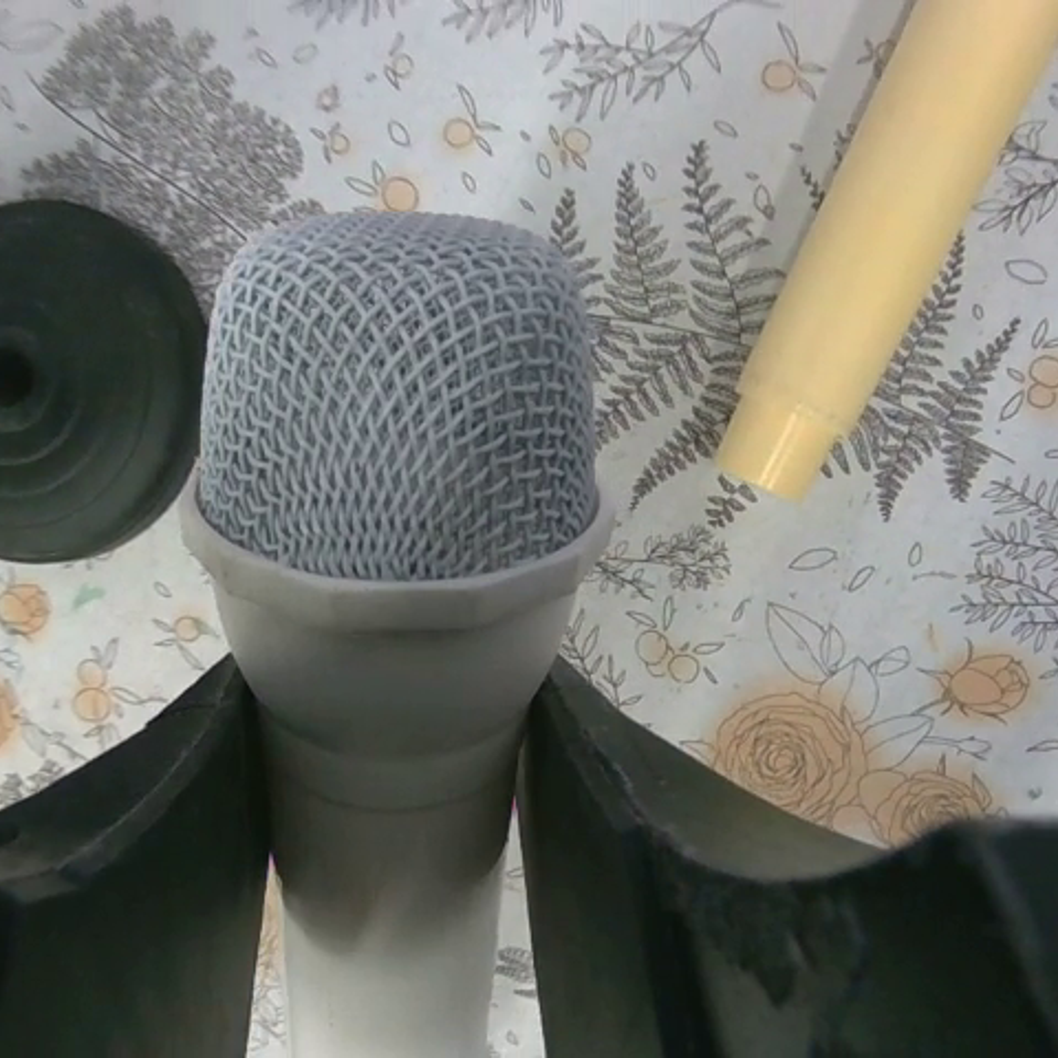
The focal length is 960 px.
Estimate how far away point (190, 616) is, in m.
0.297
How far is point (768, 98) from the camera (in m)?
0.258
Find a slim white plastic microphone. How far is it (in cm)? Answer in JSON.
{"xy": [395, 508], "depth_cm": 9.3}
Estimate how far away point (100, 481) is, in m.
0.283
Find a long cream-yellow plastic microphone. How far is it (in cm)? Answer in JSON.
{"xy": [973, 54], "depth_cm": 21.8}
